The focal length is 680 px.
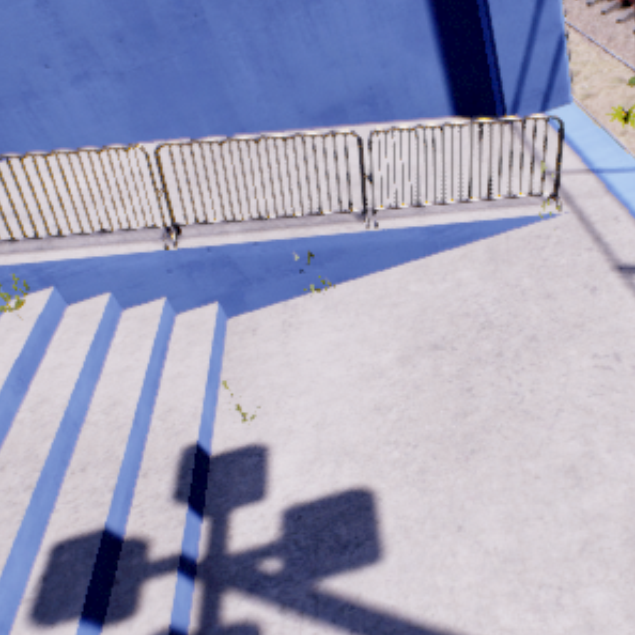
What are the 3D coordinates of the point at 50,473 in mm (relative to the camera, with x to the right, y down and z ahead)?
(-2061, 1263, 5584)

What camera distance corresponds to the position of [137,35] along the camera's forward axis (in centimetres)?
990

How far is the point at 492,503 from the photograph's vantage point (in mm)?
4546

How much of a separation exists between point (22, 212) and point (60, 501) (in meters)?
4.43

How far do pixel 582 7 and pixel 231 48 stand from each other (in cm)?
726

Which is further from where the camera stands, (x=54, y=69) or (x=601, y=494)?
(x=54, y=69)

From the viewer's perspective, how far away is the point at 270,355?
23.3 feet

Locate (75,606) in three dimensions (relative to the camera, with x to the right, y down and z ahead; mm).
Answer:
(-1563, 1912, 4515)

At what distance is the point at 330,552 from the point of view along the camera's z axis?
4.72 m

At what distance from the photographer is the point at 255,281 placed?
7795 mm

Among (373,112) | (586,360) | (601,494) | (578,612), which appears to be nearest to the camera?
(578,612)

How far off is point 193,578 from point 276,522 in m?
0.71

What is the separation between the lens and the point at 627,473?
171 inches

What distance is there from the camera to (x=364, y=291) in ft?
24.6

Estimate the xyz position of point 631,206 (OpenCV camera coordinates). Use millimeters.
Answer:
(3345, -1157, 7088)

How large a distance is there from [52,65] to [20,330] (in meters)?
4.51

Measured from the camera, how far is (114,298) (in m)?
7.85

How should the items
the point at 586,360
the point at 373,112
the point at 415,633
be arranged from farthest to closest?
the point at 373,112
the point at 586,360
the point at 415,633

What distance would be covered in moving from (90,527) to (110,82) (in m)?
6.93

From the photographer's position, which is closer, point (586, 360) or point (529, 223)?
point (586, 360)

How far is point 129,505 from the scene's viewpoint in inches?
217

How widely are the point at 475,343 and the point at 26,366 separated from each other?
4151 mm
